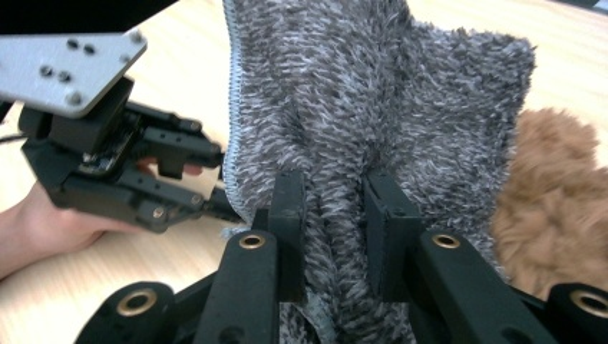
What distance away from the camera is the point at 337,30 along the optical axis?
0.101 meters

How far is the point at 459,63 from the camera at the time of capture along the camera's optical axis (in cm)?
12.1

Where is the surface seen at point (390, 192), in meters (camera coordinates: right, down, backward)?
(0.024, 0.006, -0.087)

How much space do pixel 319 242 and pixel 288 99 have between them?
49 millimetres

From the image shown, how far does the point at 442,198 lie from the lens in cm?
10.8

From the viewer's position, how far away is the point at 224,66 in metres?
0.361

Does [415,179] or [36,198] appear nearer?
[415,179]

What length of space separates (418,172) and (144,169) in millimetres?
187

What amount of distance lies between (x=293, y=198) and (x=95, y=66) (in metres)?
0.126

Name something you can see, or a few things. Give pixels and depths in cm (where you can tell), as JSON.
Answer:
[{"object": "brown bear", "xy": [552, 208]}, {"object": "grey cloth", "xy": [373, 93], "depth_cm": 10.4}]

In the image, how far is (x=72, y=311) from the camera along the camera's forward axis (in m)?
0.231

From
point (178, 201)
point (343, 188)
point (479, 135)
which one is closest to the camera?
point (343, 188)

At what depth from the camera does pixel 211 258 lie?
24.0 centimetres

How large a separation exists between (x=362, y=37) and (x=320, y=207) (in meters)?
0.058

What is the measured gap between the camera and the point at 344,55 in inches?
3.99

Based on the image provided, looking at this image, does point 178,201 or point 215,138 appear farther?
point 215,138

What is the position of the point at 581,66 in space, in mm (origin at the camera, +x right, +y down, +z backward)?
(269, -102, -300)

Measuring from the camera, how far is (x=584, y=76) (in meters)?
0.293
